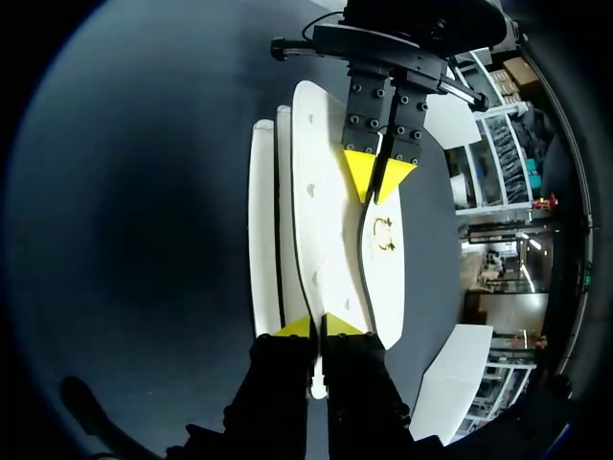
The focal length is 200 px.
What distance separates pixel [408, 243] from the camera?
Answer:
Pixel [408, 243] lies at roughly 283 mm from the camera.
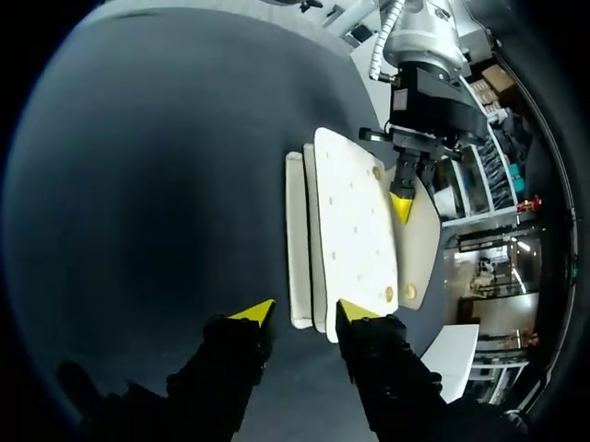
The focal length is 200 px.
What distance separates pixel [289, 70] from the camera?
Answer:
Pixel [289, 70] lies at roughly 260 mm from the camera.
